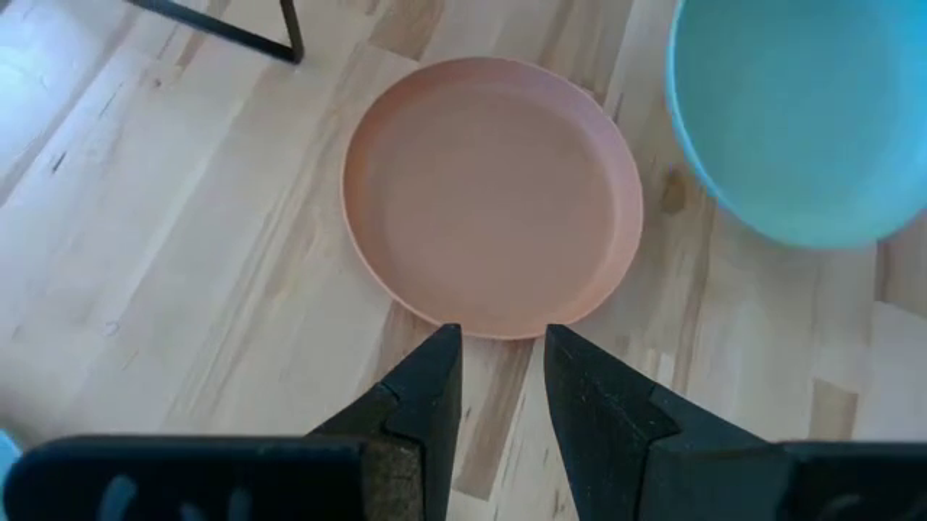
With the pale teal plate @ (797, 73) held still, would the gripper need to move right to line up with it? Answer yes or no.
yes
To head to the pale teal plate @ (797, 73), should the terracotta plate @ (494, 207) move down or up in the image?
up
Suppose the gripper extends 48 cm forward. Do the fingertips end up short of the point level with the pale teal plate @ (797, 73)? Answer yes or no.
no
